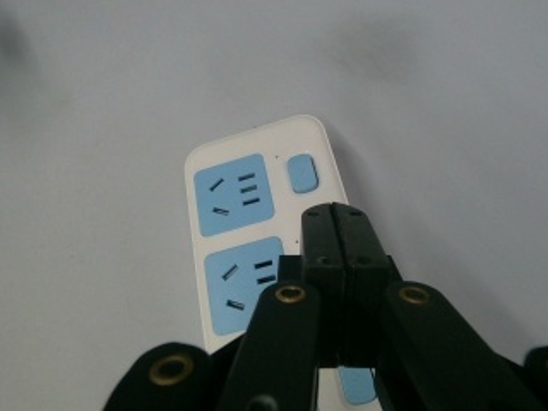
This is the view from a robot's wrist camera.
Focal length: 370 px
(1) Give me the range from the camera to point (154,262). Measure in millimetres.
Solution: It's roughly 197 millimetres from the lens.
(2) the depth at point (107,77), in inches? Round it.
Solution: About 10 inches from the camera.
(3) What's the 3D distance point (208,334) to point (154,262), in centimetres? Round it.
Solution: About 7 centimetres apart.
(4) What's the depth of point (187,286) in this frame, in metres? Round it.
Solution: Approximately 0.19 metres.
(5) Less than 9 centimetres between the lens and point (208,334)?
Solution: no
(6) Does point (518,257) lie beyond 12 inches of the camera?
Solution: no
